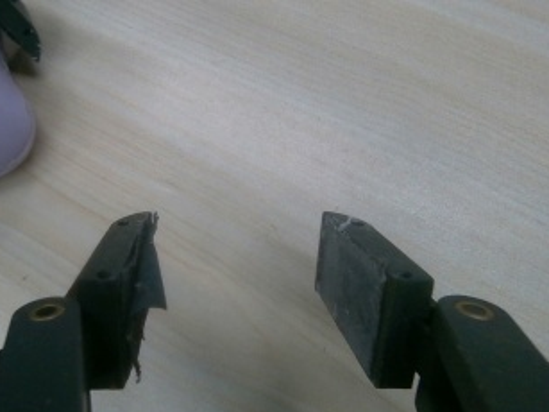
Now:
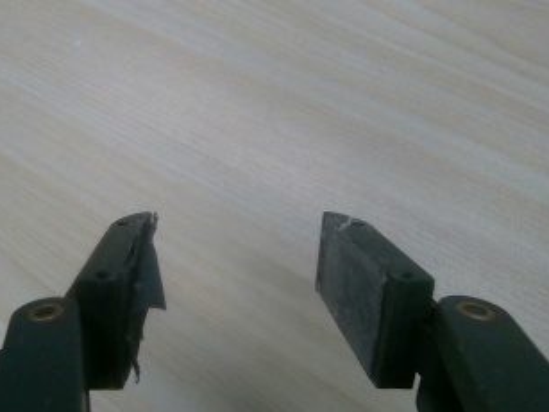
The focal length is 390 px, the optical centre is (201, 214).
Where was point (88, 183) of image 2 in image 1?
[84, 75]
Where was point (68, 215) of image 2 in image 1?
[64, 110]
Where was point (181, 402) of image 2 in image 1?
[189, 292]
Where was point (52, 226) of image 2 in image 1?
[48, 122]
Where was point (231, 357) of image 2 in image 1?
[241, 245]
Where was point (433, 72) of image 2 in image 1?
out of view
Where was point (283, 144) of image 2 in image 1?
[293, 23]
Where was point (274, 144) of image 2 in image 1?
[284, 23]
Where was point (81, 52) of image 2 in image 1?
out of view
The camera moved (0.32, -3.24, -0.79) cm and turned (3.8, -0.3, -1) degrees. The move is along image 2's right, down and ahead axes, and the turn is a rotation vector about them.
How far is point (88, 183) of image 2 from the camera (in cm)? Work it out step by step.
Match in image 1: (84, 75)
Lens distortion: small
Corrected for the turn = (84, 75) rotated by (-3.8, 0.3, 1) degrees = (91, 102)
Disparity in y = 102 − 183 = -81 px
Pixels from centre = 102 − 214 = -112 px
Depth = (focal length × move down − pixels from centre × move ahead) ÷ disparity = (390 × (-3.24) − (-112) × (-0.79)) ÷ (-81) = (-1263.6 − 88.48) ÷ (-81) = -1352.08 ÷ (-81) = 16.7 cm
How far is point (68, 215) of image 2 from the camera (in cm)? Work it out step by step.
Match in image 1: (64, 110)
Lens distortion: small
Corrected for the turn = (64, 110) rotated by (-3.8, 0.3, 1) degrees = (70, 135)
Disparity in y = 135 − 215 = -80 px
Pixels from centre = 135 − 214 = -79 px
Depth = (focal length × move down − pixels from centre × move ahead) ÷ disparity = (390 × (-3.24) − (-79) × (-0.79)) ÷ (-80) = (-1263.6 − 62.41) ÷ (-80) = -1326.01 ÷ (-80) = 16.6 cm
